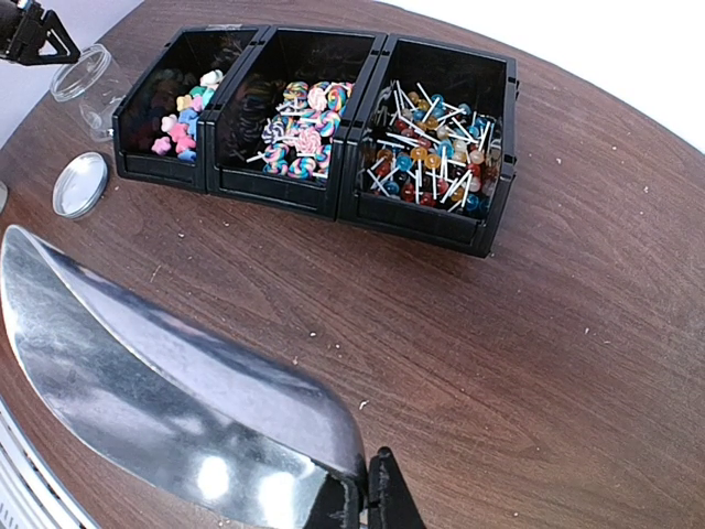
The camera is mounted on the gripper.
1. Compare the depth of point (638, 111) and point (219, 465). Which is farther? Reply in plain English.
Looks like point (638, 111).
2. point (615, 395) further from lens than point (426, 58)
no
3. Point (638, 111) to point (219, 465), how far? No need to be exact. Reply in plain English.
~55cm
4. Work out how far point (520, 371) is from the camera's viewpoint. No need to be exact. Reply in plain English.
Somewhere near 27cm.
5. camera to point (207, 373) distance pls
No need to be exact. Reply in plain English.
It's roughly 7cm from the lens.
